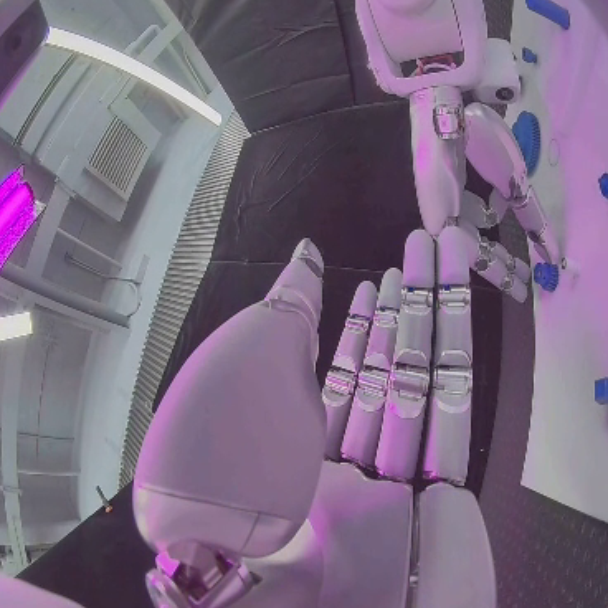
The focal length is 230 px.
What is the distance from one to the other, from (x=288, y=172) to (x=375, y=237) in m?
0.50

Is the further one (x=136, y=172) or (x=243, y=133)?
(x=136, y=172)

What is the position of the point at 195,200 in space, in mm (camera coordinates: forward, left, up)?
(1339, 711, 564)

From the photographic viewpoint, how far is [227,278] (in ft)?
3.25

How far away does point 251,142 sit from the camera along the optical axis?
1175mm

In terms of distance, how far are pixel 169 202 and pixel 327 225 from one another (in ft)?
4.50

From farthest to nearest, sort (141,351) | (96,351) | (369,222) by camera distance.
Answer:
(96,351), (141,351), (369,222)

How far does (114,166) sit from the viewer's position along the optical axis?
142.3 cm

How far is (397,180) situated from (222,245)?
822mm

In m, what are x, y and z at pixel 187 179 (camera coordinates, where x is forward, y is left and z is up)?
(1.474, 0.867, 0.774)

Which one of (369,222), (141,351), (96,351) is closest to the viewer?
(369,222)

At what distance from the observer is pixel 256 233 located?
3.187 feet

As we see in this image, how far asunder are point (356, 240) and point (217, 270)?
659 millimetres

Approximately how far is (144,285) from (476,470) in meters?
1.95

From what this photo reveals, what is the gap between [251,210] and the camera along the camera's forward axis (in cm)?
102.3

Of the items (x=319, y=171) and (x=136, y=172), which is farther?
(x=136, y=172)

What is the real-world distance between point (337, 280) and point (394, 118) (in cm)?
69.6

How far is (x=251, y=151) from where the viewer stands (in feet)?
3.78

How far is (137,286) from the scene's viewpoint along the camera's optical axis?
4.587 ft

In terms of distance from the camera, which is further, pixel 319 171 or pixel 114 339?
pixel 114 339

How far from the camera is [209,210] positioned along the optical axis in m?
1.24

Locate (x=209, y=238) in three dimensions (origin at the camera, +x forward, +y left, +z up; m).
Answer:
(1.171, 0.527, 0.300)

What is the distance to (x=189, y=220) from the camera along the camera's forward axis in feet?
4.30
